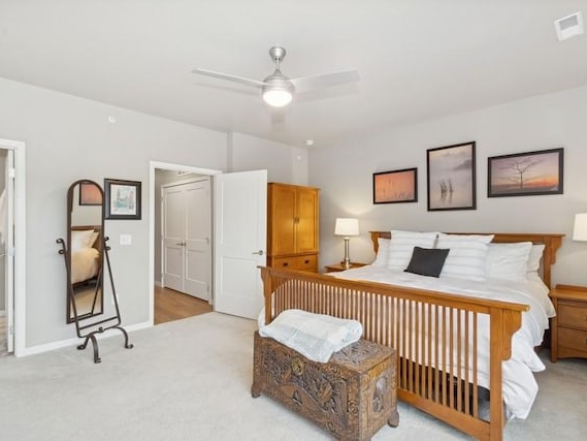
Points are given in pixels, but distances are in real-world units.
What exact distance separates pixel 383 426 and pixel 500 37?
270 centimetres

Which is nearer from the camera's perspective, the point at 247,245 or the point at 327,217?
the point at 247,245

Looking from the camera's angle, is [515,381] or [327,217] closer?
[515,381]

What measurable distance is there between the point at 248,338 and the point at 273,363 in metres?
1.47

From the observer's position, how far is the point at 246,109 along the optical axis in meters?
3.78

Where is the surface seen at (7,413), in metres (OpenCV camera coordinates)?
(-1.90, 1.29, 2.21)

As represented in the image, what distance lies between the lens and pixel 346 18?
6.77ft

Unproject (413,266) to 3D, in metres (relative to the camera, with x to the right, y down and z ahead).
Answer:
(1.24, 0.48, 3.36)

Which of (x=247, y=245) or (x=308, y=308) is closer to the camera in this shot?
(x=308, y=308)

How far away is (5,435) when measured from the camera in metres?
1.99

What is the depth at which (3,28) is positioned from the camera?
2253 millimetres

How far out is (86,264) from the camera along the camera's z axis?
343 centimetres

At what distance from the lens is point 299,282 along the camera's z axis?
2.72 metres

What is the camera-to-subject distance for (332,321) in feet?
7.21

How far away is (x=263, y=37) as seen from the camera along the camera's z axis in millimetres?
2283

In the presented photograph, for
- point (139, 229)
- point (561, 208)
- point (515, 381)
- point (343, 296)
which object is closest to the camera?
point (515, 381)

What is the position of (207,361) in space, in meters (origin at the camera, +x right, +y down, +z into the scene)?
(-0.78, 1.29, 2.99)

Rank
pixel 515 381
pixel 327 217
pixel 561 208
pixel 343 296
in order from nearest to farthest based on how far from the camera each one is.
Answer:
pixel 515 381 → pixel 343 296 → pixel 561 208 → pixel 327 217

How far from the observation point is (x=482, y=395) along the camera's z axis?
2186 mm

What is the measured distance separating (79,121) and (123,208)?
99 centimetres

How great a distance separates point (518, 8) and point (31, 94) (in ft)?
13.3

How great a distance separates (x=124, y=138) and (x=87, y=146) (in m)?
0.40

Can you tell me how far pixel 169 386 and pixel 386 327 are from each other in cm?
172
